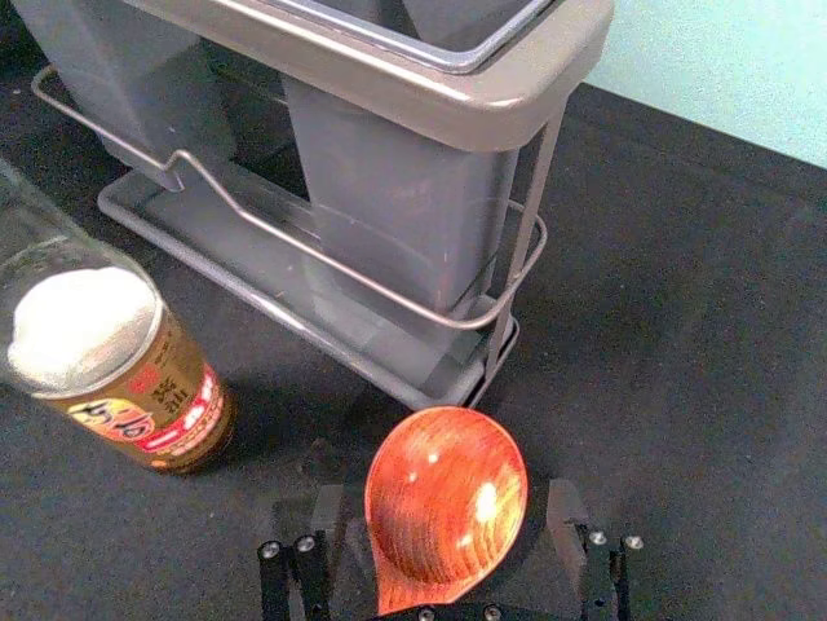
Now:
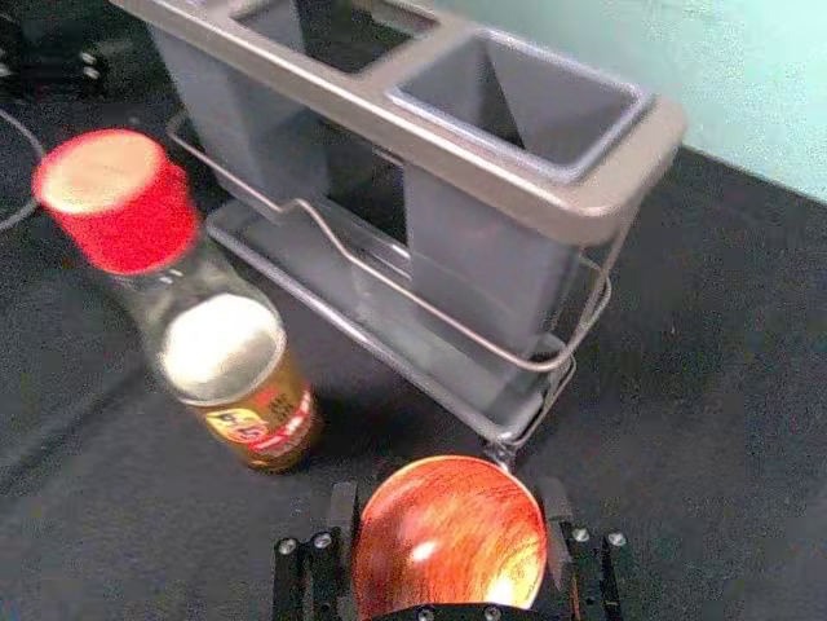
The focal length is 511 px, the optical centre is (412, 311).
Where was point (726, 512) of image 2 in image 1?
[687, 474]
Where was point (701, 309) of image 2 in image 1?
[649, 262]
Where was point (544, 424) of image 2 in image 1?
[489, 396]
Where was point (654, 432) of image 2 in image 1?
[607, 395]
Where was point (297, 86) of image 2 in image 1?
out of view
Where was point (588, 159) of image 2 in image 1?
[492, 42]
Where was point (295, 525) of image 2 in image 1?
[209, 533]
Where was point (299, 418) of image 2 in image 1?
[199, 408]
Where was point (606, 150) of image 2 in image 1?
[515, 35]
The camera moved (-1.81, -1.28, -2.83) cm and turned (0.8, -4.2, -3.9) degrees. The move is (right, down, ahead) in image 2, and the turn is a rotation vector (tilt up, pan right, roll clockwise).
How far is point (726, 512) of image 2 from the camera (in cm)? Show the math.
Match in image 1: (687, 474)
Lens distortion: small
Without the rotation = (687, 474) rotated by (-0.8, 4.2, 3.9) degrees = (726, 510)
Shift in y = 510 − 512 = -2 px, too small to triangulate
Depth ≈ 23.8 cm
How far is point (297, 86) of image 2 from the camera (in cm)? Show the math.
Match in image 1: out of view, so can't triangulate
Depth ≈ 16.6 cm
